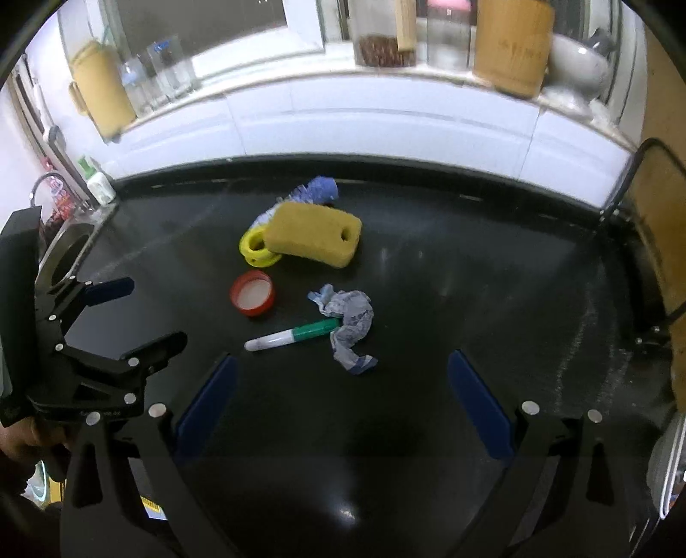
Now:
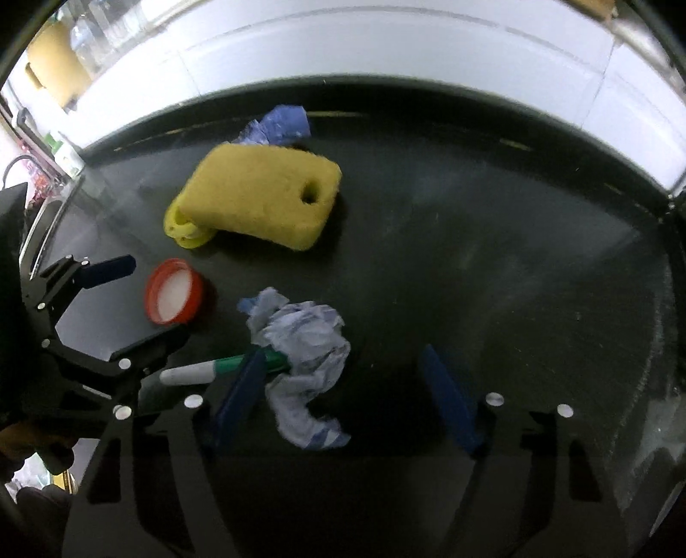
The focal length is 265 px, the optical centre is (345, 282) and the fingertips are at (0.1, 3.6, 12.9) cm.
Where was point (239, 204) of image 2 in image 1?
[306, 239]
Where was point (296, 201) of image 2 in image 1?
[339, 239]
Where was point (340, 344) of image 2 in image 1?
[370, 308]
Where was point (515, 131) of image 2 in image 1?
[469, 189]
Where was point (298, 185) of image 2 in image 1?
[339, 230]
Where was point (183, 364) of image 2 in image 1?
[266, 334]
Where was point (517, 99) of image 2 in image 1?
[468, 166]
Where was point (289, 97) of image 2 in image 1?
[318, 167]
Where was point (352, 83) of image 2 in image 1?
[362, 160]
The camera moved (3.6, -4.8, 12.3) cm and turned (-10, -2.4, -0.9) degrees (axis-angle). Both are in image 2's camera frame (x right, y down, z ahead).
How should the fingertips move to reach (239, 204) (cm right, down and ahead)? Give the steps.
Same point in image 1: (306, 239)
Lens distortion: too large to triangulate
Depth by eye ≈ 15.0 cm
Right of the camera ≈ -6.6 cm
Down from the camera ≈ -4.8 cm
From the fingertips = (right, down, depth) - fingertips = (-6.6, -4.8, 15.0) - (0.1, 3.6, 12.9) = (-6.7, -8.4, 2.1) cm
Between the fingers? no
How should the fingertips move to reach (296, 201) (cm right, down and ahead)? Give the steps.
Same point in image 1: (339, 239)
Lens distortion: small
Corrected for the turn = (339, 239) rotated by (10, 2.4, 0.9) degrees = (351, 190)
Shift in x = 351 - 296 = 55 px
Pixels from centre = 351 - 345 = 6 px
Depth = (focal length * move right - pixels from centre * move ahead) / shift = (265 * 3.6 - 6 * 12.3) / 55 = (954 - 73.8) / 55 = 880.2 / 55 = 16.0 cm
Right of the camera ≈ -3.1 cm
Down from the camera ≈ -5.1 cm
From the fingertips = (right, down, depth) - fingertips = (-3.1, -5.1, 16.0) - (0.1, 3.6, 12.9) = (-3.2, -8.7, 3.1) cm
Between the fingers? no
